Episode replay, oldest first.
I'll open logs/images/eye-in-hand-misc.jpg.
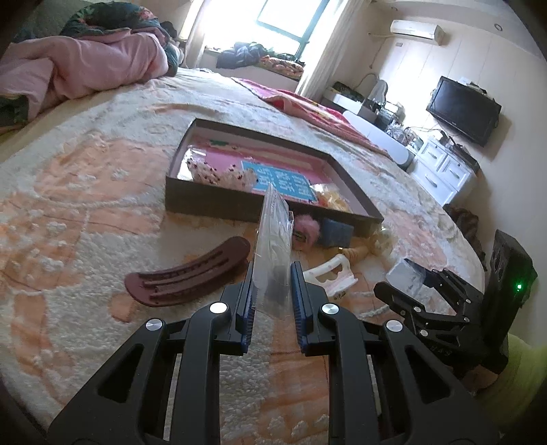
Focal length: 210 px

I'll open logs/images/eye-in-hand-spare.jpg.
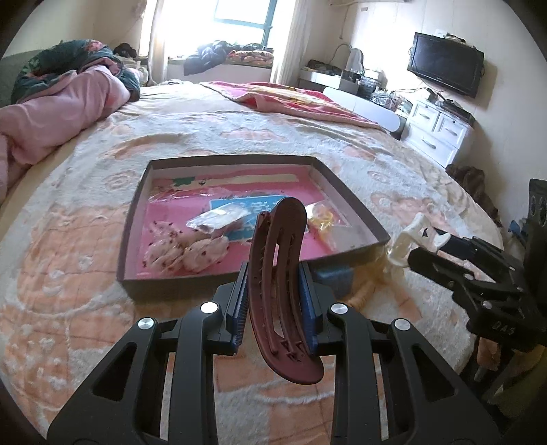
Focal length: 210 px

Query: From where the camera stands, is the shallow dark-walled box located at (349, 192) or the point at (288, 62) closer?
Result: The shallow dark-walled box located at (349, 192)
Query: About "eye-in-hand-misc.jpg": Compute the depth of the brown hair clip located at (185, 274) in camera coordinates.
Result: 143 mm
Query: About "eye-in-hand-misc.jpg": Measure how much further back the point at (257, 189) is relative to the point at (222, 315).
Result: 216 mm
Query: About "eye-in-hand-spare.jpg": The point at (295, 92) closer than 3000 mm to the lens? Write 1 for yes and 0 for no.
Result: 1
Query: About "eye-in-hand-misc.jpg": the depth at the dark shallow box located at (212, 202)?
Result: 208 mm
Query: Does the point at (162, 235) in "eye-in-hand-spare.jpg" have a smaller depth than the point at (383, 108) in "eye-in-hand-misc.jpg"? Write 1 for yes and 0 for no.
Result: 1
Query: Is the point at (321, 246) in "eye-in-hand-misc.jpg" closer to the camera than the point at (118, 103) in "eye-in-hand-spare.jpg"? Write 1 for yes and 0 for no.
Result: 1
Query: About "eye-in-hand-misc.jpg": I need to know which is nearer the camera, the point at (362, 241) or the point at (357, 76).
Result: The point at (362, 241)
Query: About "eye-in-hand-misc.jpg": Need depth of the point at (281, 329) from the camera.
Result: 149 mm
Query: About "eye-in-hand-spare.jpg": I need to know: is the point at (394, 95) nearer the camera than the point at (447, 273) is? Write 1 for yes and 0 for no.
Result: 0
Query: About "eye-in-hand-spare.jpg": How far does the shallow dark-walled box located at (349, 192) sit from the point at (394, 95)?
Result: 2145 mm
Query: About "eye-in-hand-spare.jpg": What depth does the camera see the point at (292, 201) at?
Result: 128 mm
